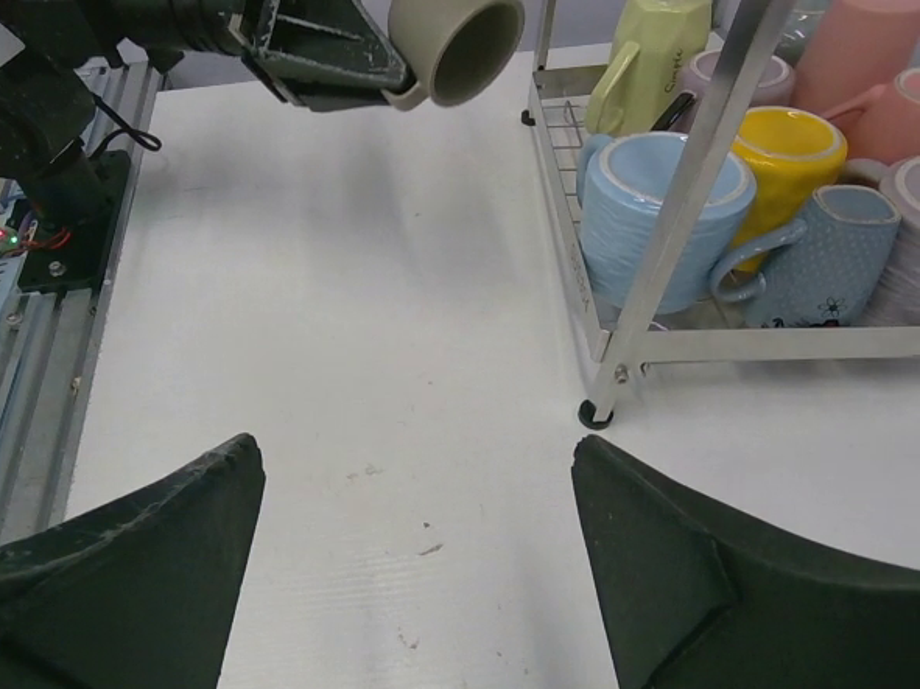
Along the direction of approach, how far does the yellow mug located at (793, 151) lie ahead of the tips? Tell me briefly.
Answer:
Around 28.0 cm forward.
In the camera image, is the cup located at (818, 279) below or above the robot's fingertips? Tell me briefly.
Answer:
The cup located at (818, 279) appears above the robot's fingertips in the camera image.
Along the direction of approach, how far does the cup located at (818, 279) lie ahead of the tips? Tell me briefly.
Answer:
Around 19.1 cm forward.
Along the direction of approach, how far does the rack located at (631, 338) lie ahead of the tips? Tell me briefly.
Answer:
Around 15.9 cm forward.
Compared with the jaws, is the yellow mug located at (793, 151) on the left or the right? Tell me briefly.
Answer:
Going by the photo, right.
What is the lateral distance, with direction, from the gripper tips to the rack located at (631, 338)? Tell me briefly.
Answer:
Just about 12.1 cm to the right.
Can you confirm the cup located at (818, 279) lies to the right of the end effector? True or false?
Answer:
True
